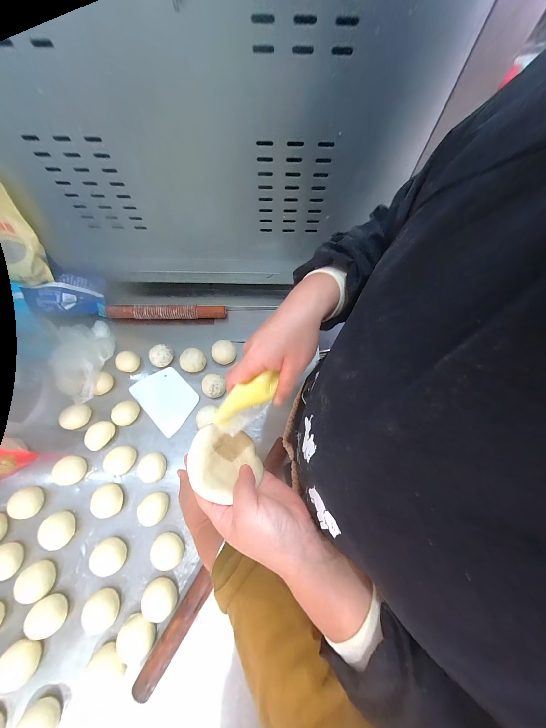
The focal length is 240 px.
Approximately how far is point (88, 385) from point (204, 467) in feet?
1.439

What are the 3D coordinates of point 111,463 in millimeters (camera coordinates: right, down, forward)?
(-313, 192, 469)

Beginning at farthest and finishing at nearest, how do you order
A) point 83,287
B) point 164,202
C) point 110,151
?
point 83,287 → point 164,202 → point 110,151

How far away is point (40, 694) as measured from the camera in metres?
0.368

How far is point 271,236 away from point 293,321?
1.089 ft

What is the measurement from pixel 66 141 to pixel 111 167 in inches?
2.24

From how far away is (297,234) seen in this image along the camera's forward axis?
49.4 cm

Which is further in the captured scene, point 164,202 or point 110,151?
point 164,202

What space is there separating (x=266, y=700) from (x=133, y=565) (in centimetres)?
32.2

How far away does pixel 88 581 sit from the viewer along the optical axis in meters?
0.421

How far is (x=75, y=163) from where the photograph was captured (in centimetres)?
38.5

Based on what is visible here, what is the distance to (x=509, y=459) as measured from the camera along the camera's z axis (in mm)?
153

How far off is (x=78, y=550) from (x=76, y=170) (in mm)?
654

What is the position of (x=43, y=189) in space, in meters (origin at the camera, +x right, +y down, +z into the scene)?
(-0.399, -0.303, 0.422)

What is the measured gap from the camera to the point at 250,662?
253 mm

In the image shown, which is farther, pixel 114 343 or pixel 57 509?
pixel 114 343

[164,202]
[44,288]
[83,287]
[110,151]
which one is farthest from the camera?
[83,287]

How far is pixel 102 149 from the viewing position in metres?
0.366

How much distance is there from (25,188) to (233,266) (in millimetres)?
379

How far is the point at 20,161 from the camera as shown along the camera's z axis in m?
0.383

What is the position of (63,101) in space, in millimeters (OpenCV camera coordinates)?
(-273, -341, 316)

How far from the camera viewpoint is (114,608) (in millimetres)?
399

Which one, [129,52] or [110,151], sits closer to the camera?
[129,52]
